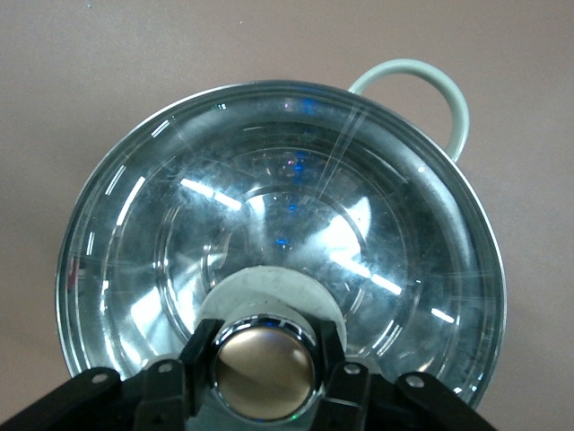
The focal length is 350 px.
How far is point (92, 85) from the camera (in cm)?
30.7
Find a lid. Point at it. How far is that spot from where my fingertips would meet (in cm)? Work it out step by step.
Where the fingertips would meet: pixel (268, 350), depth ≈ 16.4 cm
Lid: pixel (300, 177), depth ≈ 21.0 cm
Forward = object depth - fingertip depth = 21.0 - 16.4 = 4.6 cm
Right of the fingertips ≈ 1.6 cm
Down from the fingertips ≈ -8.8 cm
Straight-line distance = √(forward² + right² + down²) = √(4.6² + 1.6² + (-8.8)²) = 10.1 cm
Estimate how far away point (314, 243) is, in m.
0.223
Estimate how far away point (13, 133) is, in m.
0.315
